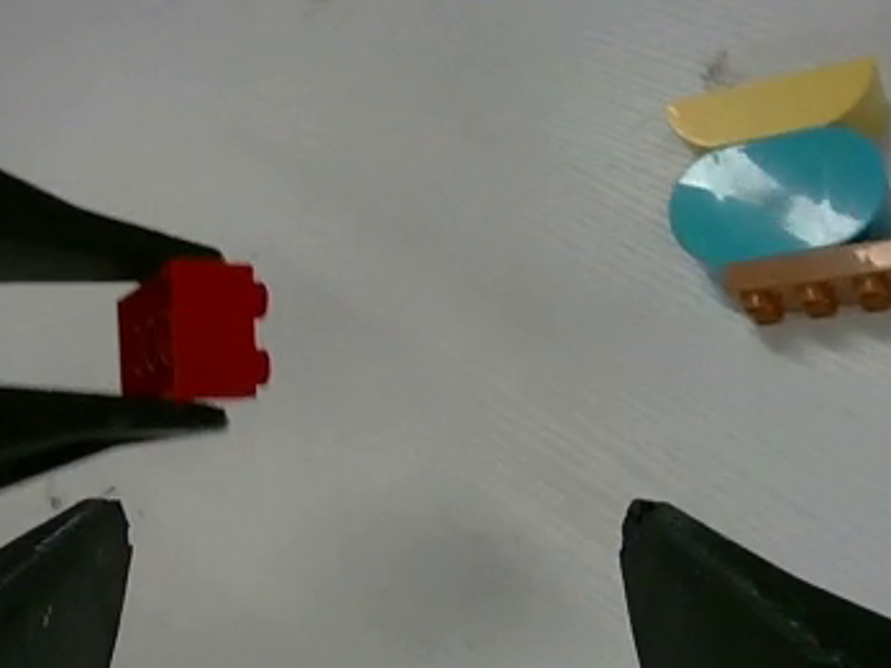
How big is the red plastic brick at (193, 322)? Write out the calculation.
Physical size ≈ 3.1 cm
Edges: (193, 259), (193, 397)
Size in the image = 397 − 259 = 138 px
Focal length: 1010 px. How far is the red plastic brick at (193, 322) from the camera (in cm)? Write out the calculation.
Distance from the camera = focal length × physical size / size in the image = 1010 × 3.1 / 138 = 22.7 cm
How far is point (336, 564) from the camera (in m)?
0.401
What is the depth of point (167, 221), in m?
0.489
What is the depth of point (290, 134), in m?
0.456
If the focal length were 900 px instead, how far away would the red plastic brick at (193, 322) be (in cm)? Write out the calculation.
Distance from the camera = focal length × physical size / size in the image = 900 × 3.1 / 138 = 20.2 cm
